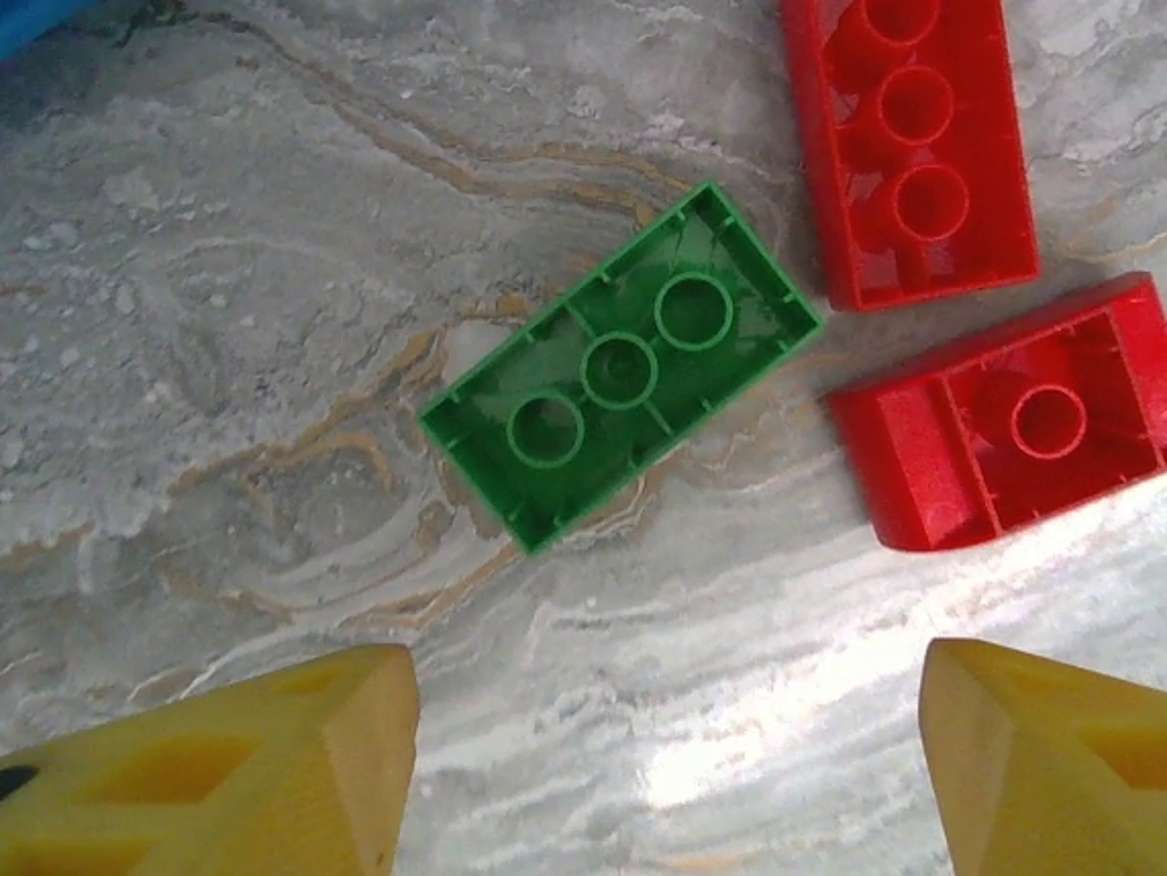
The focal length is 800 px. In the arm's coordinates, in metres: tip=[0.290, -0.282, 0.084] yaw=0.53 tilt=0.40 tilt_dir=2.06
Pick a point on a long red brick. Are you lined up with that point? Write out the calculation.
Long red brick: pixel (904, 103)
Spot straight below the gripper: (661, 546)
Error right in the picture ≈ 0.042 m
Error up in the picture ≈ 0.081 m
Picture right, in the arm's axes = (cos(yaw), sin(yaw)) = (cos(0.53), sin(0.53)) = (0.863, 0.506)
Picture up, in the arm's axes = (-sin(yaw), cos(yaw)) = (-0.506, 0.863)
Move = error right × picture right + error up × picture up = 0.042 × (0.863, 0.506) + 0.081 × (-0.506, 0.863) = (-0.005, 0.091) m
Target = tip + move = (0.290, -0.282) + (-0.005, 0.091) = (0.285, -0.191) m
Distance to move = √((-0.005)² + 0.091²) = 0.091 m
Lined up (within 0.02 m)? 0.091 ≥ 0.02, so no
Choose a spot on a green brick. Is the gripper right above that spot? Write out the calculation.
Green brick: pixel (621, 364)
Spot straight below the gripper: (661, 546)
Error right in the picture ≈ -0.006 m
Error up in the picture ≈ 0.037 m
Picture right, in the arm's axes = (cos(yaw), sin(yaw)) = (cos(0.53), sin(0.53)) = (0.863, 0.506)
Picture up, in the arm's axes = (-sin(yaw), cos(yaw)) = (-0.506, 0.863)
Move = error right × picture right + error up × picture up = -0.006 × (0.863, 0.506) + 0.037 × (-0.506, 0.863) = (-0.024, 0.029) m
Target = tip + move = (0.290, -0.282) + (-0.024, 0.029) = (0.266, -0.253) m
Distance to move = √((-0.024)² + 0.029²) = 0.038 m
Lined up (within 0.02 m)? 0.038 ≥ 0.02, so no
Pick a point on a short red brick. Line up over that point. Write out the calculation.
Short red brick: pixel (1017, 411)
Spot straight below the gripper: (661, 546)
Error right in the picture ≈ 0.061 m
Error up in the picture ≈ 0.028 m
Picture right, in the arm's axes = (cos(yaw), sin(yaw)) = (cos(0.53), sin(0.53)) = (0.863, 0.506)
Picture up, in the arm's axes = (-sin(yaw), cos(yaw)) = (-0.506, 0.863)
Move = error right × picture right + error up × picture up = 0.061 × (0.863, 0.506) + 0.028 × (-0.506, 0.863) = (0.038, 0.055) m
Target = tip + move = (0.290, -0.282) + (0.038, 0.055) = (0.328, -0.227) m
Distance to move = √(0.038² + 0.055²) = 0.067 m
Lined up before the move (within 0.02 m)? 0.067 ≥ 0.02, so no
